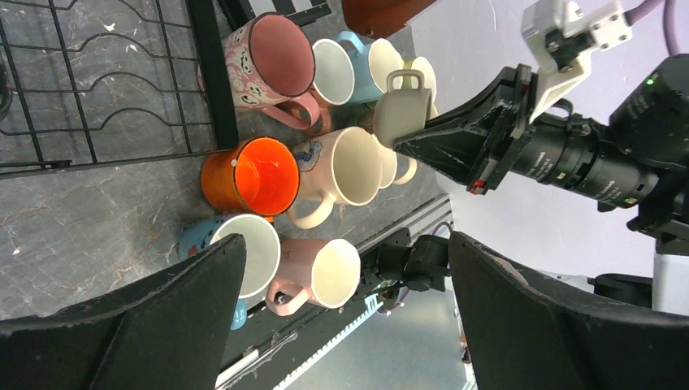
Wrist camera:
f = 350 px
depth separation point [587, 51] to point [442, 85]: 23.1 in
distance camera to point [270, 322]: 19.0 in
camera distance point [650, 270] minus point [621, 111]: 16.3 in
